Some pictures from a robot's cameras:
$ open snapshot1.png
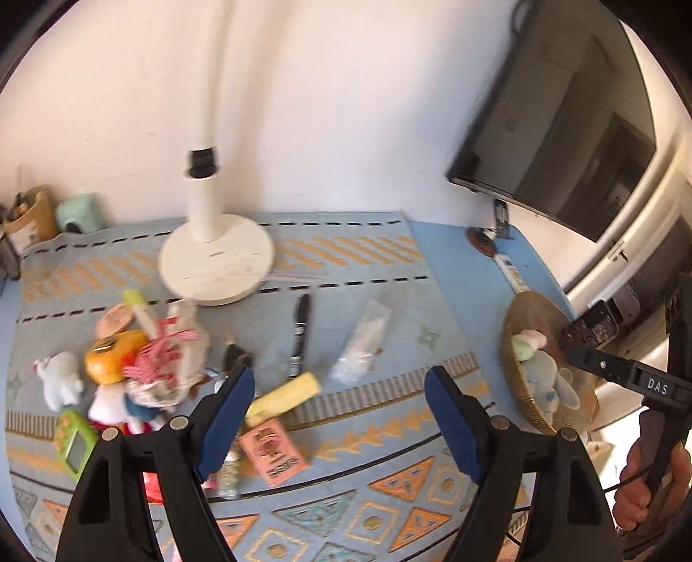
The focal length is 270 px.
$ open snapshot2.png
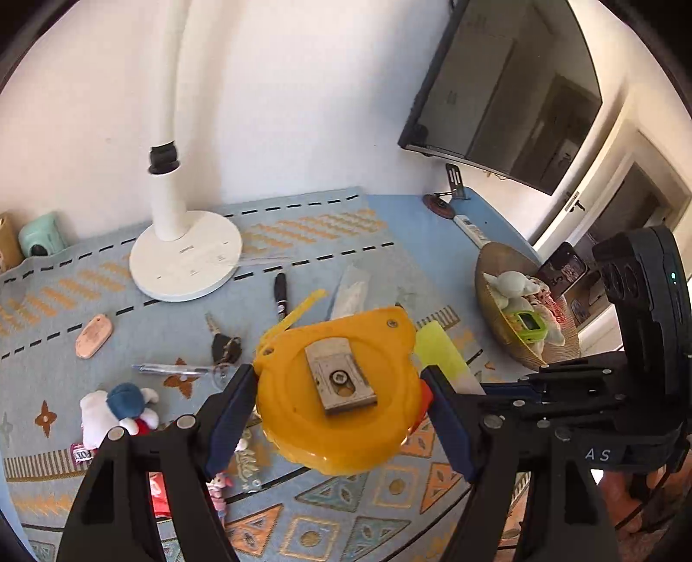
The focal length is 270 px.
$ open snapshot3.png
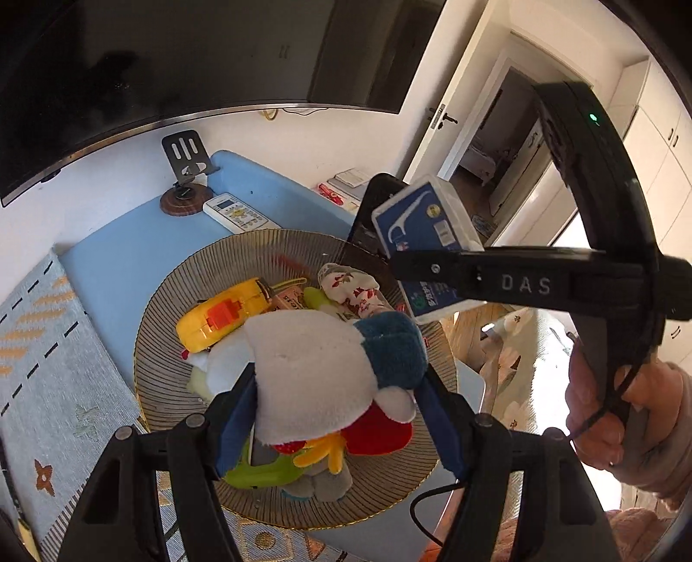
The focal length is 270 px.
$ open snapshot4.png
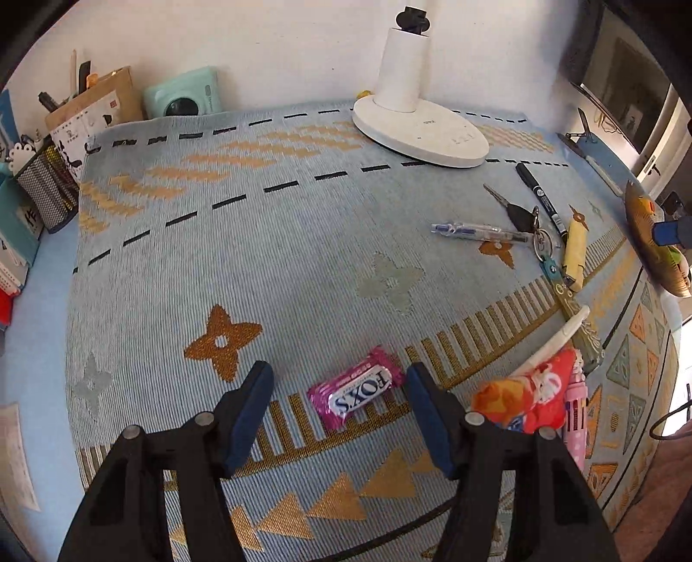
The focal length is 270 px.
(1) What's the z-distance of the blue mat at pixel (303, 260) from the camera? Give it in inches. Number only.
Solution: 6.2
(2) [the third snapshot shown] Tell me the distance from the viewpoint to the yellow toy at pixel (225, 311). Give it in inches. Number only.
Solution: 6.6
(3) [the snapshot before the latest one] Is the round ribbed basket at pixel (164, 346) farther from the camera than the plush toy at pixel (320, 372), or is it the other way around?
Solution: round ribbed basket
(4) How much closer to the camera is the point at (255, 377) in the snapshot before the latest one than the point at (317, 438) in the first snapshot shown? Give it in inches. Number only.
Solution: 5.6
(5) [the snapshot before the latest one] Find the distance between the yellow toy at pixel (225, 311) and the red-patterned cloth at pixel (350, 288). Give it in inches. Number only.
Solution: 4.1
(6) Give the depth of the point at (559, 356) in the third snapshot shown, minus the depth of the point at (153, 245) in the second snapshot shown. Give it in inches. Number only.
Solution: 19.2
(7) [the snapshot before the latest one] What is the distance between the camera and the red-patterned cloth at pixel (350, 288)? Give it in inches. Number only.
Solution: 8.8
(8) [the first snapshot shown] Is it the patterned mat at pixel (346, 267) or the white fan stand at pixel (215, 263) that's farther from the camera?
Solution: patterned mat
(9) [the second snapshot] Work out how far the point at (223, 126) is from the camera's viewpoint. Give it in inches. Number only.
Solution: 10.9
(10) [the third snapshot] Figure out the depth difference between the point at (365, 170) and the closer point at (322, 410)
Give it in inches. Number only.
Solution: 36.7
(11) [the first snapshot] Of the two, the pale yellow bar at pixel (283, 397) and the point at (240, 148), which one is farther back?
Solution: point at (240, 148)
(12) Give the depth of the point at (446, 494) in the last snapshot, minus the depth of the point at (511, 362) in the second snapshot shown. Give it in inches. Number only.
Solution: -10.1
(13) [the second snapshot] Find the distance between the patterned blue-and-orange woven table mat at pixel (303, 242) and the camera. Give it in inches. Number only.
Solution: 15.0
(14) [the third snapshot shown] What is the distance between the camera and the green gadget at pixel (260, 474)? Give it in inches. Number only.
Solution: 4.9
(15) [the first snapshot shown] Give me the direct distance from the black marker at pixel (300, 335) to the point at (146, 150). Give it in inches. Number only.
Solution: 12.8
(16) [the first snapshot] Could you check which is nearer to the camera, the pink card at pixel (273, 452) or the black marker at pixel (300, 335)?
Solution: pink card
